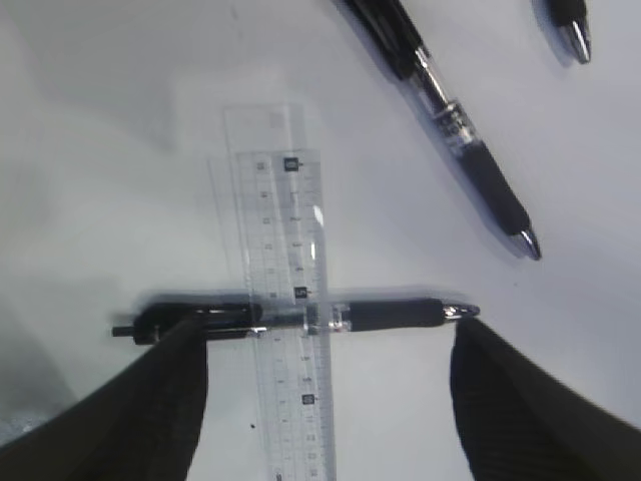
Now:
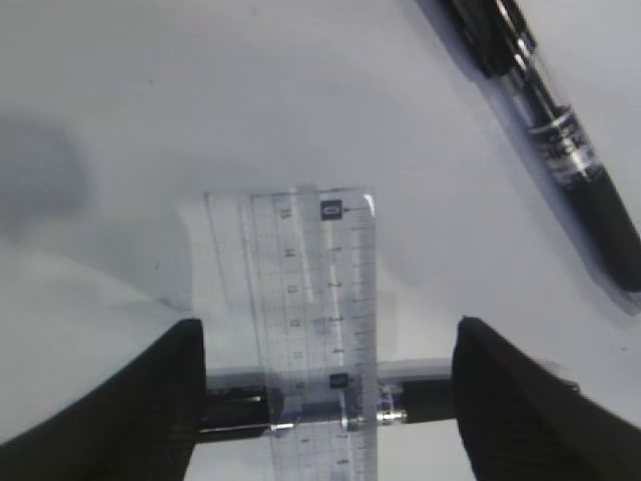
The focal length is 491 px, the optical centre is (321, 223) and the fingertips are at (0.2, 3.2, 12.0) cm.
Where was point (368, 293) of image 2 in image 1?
[319, 226]
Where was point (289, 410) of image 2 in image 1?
[266, 318]
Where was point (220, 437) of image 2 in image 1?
[218, 336]
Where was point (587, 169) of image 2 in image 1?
[470, 143]
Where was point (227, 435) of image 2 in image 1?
[222, 335]
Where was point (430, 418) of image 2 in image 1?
[369, 328]
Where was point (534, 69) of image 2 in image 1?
[428, 72]
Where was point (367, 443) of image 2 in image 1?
[322, 344]
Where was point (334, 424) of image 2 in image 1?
[298, 328]
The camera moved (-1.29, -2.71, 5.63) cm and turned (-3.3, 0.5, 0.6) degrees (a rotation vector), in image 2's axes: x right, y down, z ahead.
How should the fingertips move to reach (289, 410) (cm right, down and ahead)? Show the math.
In image 1: (266, 318)
Lens distortion: small
With the camera's turn undone = (266, 318) rotated by (3.3, -0.5, -0.6) degrees = (263, 290)
Disparity in y = 290 - 410 = -120 px
Pixels from centre = 290 - 223 = 67 px
Depth = (focal length * move down - pixels from centre * move ahead) / disparity = (491 * (-2.71) - 67 * 5.63) / (-120) = (-1330.61 - 377.21) / (-120) = -1707.82 / (-120) = 14.2 cm
Right of the camera = (x - centre x) * depth / focal length = (289 - 321) * 14.2 / 491 = -0.9 cm
Down from the camera = (y - centre y) * depth / focal length = (410 - 223) * 14.2 / 491 = 5.4 cm
From the fingertips = (right, down, depth) - fingertips = (-0.9, 5.4, 14.2) - (0.2, 3.2, 12.0) = (-1.1, 2.2, 2.2) cm
Between the fingers? no
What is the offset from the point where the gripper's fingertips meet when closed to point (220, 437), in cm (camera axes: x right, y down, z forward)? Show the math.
In image 1: (218, 336)
Lens distortion: small
With the camera's turn undone = (218, 336) rotated by (3.3, -0.5, -0.6) degrees = (216, 308)
Disparity in y = 308 - 437 = -129 px
Pixels from centre = 308 - 223 = 85 px
Depth = (focal length * move down - pixels from centre * move ahead) / disparity = (491 * (-2.71) - 85 * 5.63) / (-129) = (-1330.61 - 478.55) / (-129) = -1809.16 / (-129) = 14.0 cm
Right of the camera = (x - centre x) * depth / focal length = (220 - 321) * 14.0 / 491 = -2.9 cm
Down from the camera = (y - centre y) * depth / focal length = (437 - 223) * 14.0 / 491 = 6.1 cm
From the fingertips = (right, down, depth) - fingertips = (-2.9, 6.1, 14.0) - (0.2, 3.2, 12.0) = (-3.1, 2.9, 2.0) cm
Between the fingers? no
